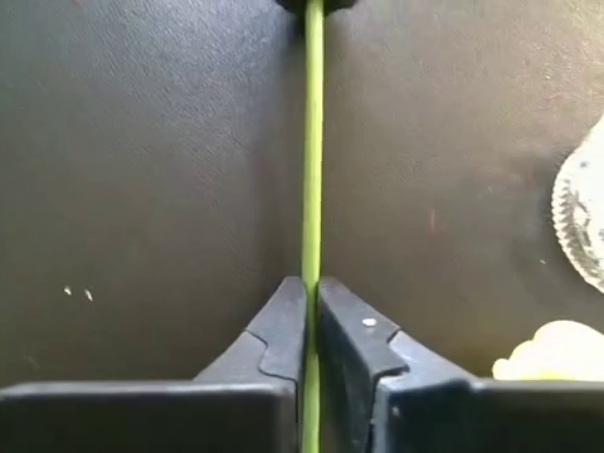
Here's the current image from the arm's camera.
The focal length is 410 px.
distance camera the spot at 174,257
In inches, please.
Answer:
3.9 inches.
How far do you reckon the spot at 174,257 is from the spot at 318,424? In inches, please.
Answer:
2.1 inches.
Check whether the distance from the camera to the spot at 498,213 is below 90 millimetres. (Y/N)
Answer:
N.
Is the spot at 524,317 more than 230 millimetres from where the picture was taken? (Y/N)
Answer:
N.
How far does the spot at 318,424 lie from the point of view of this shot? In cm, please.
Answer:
10.0 centimetres.
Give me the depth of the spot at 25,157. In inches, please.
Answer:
3.8 inches.
